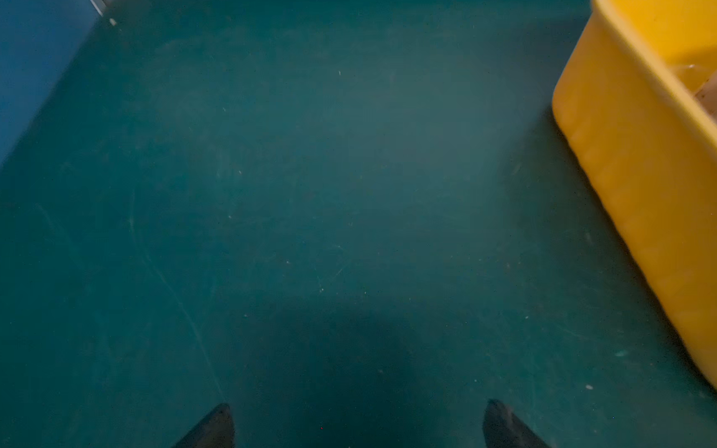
Compute the depth of the yellow box at pixel (x=639, y=192) in camera coordinates.
a. 211 mm b. 99 mm c. 144 mm
c
Identify whichever of point (x=120, y=126) and point (x=412, y=401) lies farther from the camera.
a. point (x=412, y=401) b. point (x=120, y=126)
b
So how much further back is point (x=552, y=109) than point (x=96, y=355), then?
a. 130 mm b. 63 mm c. 267 mm d. 31 mm
b
is point (x=371, y=330) behind point (x=319, y=64) depth-wise
a. No b. Yes
a
So how far away from us is point (x=447, y=266) in this picture?
a. 299 mm b. 566 mm c. 1072 mm d. 158 mm
d
Give the 3D distance separating the yellow box at pixel (x=639, y=192) and point (x=319, y=64).
a. 362 mm b. 234 mm
b
